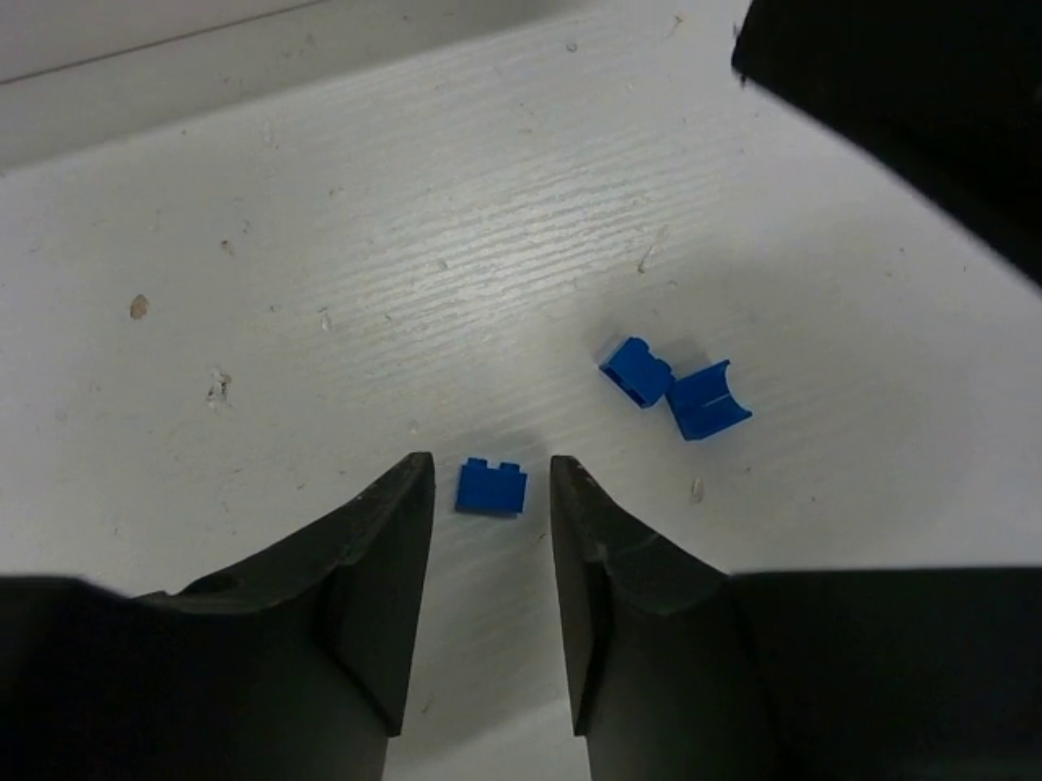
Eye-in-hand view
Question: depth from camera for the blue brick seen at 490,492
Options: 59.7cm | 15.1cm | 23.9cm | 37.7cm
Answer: 15.1cm

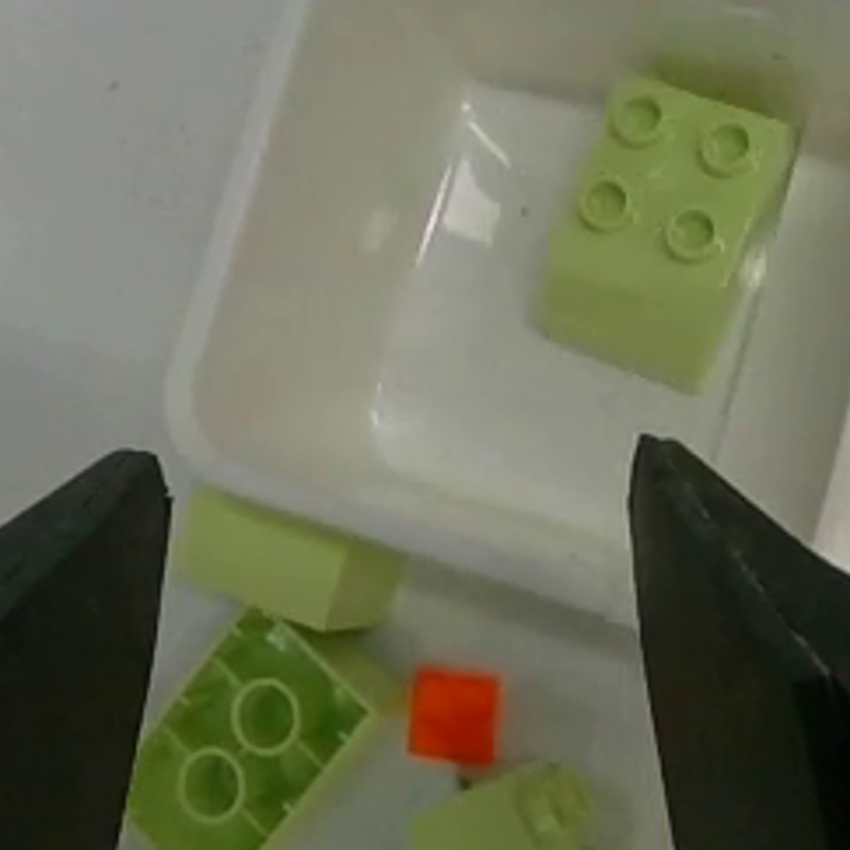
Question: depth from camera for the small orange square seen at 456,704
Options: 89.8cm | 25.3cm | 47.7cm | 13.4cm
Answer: 25.3cm

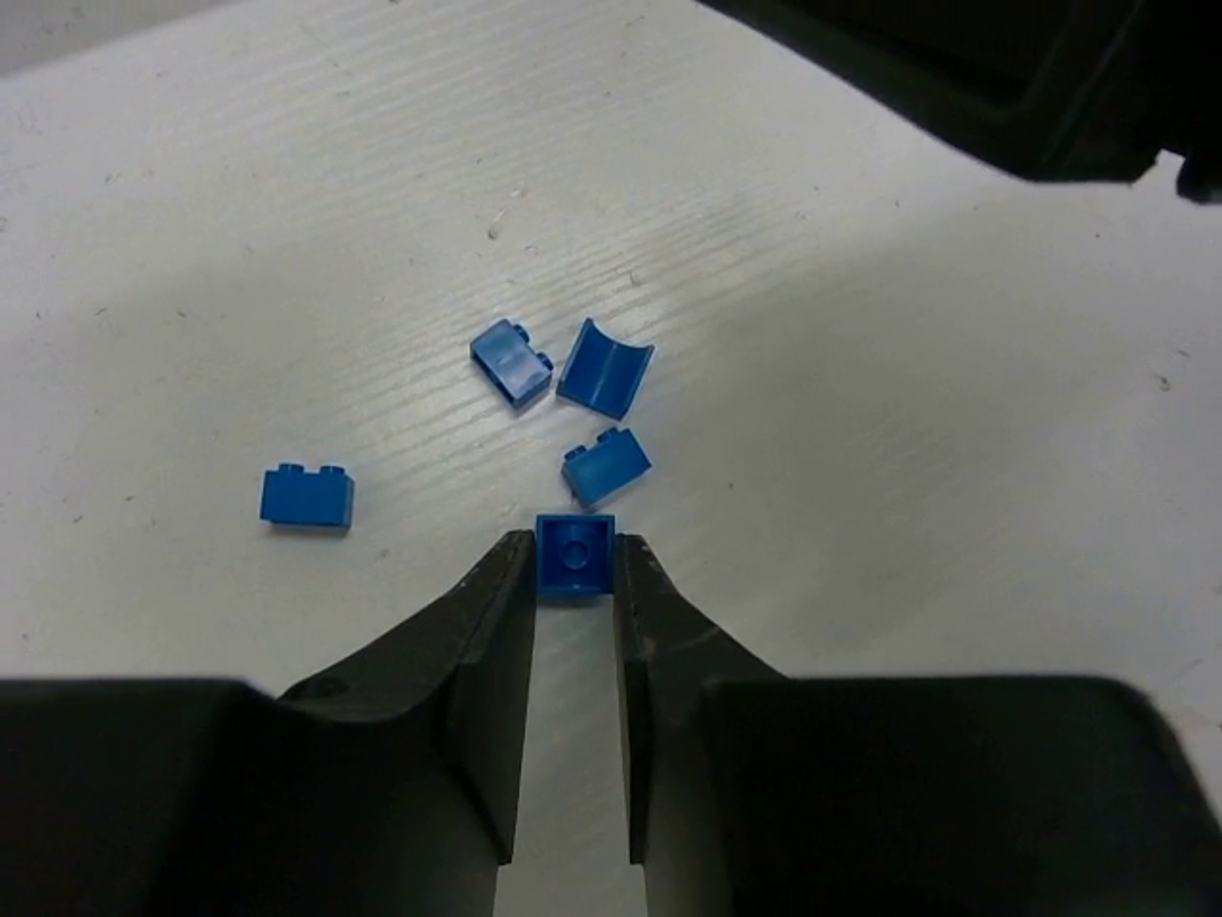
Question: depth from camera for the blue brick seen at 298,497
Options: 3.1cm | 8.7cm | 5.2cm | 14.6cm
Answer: 14.6cm

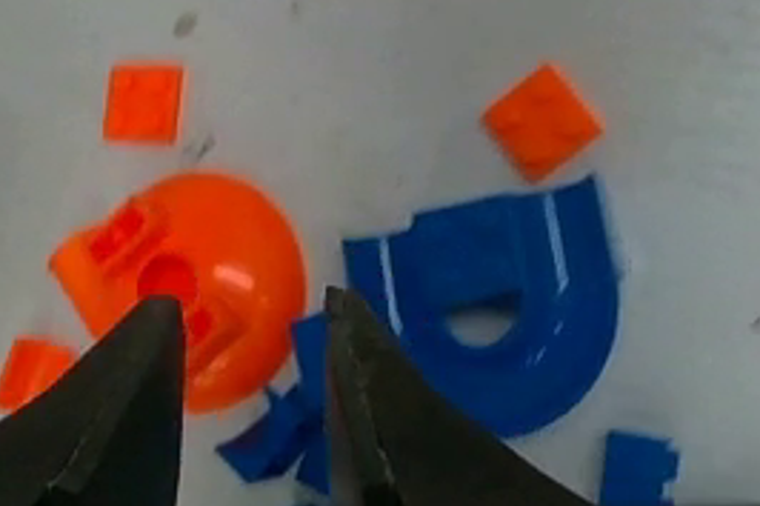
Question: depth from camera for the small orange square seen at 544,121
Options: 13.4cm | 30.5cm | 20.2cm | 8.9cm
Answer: 20.2cm

